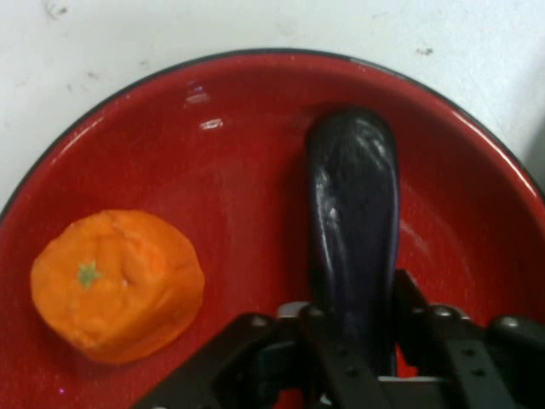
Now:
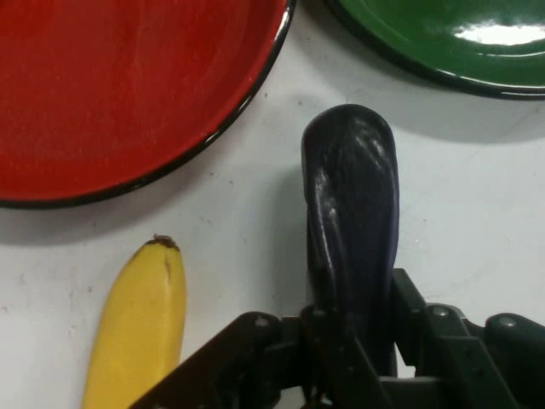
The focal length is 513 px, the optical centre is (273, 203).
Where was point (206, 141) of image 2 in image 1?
out of view
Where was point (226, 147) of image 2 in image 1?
out of view
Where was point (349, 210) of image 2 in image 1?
moved
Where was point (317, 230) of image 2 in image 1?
moved
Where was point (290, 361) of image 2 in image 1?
moved
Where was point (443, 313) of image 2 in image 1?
on the gripper
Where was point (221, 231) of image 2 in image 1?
out of view
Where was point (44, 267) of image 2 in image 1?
out of view
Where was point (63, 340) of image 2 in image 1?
out of view
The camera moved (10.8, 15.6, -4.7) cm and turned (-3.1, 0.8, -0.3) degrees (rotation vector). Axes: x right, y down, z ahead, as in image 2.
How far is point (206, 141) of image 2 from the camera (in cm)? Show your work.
Match in image 1: out of view, so can't triangulate
Depth ≈ 23.0 cm
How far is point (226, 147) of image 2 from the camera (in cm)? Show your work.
Match in image 1: out of view, so can't triangulate
Depth ≈ 24.3 cm
